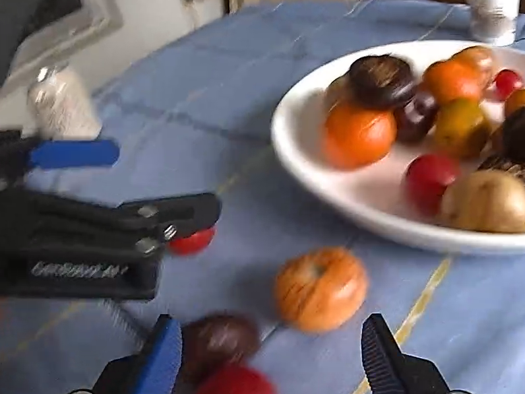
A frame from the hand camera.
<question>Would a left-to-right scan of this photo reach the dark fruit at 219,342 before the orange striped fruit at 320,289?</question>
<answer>yes</answer>
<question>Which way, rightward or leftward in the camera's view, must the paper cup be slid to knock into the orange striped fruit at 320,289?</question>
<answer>leftward</answer>
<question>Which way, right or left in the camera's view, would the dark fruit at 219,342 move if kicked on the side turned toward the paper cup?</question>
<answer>left</answer>
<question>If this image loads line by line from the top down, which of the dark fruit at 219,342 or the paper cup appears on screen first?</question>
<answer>the paper cup</answer>
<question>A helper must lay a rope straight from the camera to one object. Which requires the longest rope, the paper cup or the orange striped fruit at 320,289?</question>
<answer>the paper cup</answer>
